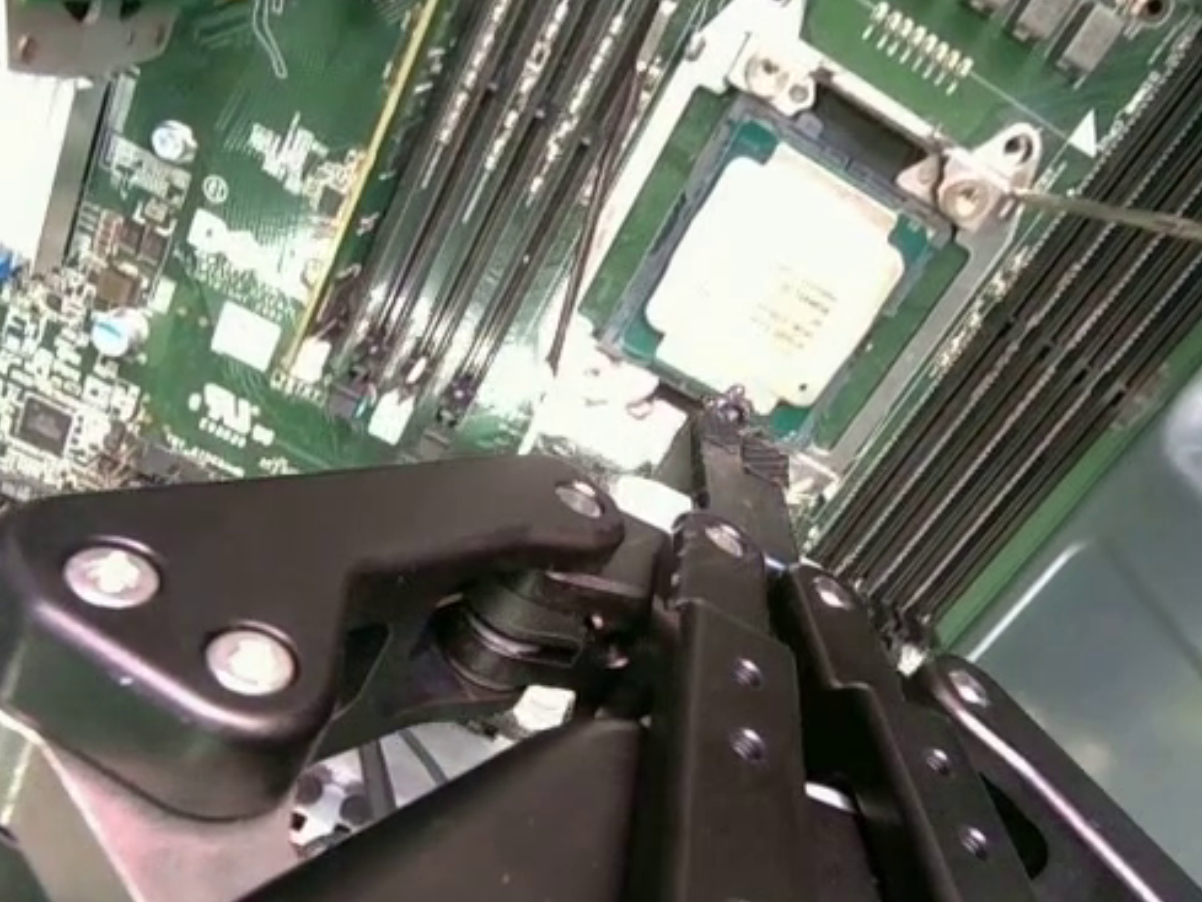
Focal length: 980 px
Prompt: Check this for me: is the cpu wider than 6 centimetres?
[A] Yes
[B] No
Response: [B] No

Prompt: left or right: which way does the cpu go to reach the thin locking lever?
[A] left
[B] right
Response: [B] right

